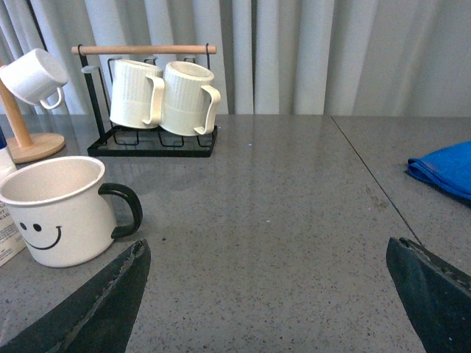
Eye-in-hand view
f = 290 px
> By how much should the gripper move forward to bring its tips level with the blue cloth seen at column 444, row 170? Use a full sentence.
The fingertips would draw level with the blue cloth seen at column 444, row 170 after a forward move of 28.5 centimetres.
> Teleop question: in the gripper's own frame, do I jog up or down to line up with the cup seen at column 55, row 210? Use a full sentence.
To aim directly at the cup seen at column 55, row 210, the end effector must shift, in its own frame, down.
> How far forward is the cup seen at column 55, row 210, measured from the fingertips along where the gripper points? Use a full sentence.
The along-axis distance from the fingertips to the cup seen at column 55, row 210 works out to 12.4 centimetres.
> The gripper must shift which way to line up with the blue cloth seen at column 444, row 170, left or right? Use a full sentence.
Compared with the jaws, the blue cloth seen at column 444, row 170 is off to the right.
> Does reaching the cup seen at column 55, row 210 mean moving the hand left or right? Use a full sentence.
To line up with the cup seen at column 55, row 210, the gripper must shift left.
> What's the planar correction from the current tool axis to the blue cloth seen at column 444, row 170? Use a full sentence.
The sideways and vertical offset from the gripper's axis to the blue cloth seen at column 444, row 170 is 28.4 centimetres right and 12.2 centimetres down.
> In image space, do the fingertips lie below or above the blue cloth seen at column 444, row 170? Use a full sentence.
In the photo, the fingertips are below the blue cloth seen at column 444, row 170.
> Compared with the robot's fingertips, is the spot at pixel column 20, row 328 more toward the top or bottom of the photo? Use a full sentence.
The spot at pixel column 20, row 328 is nearer the bottom of the photo than the robot's fingertips.
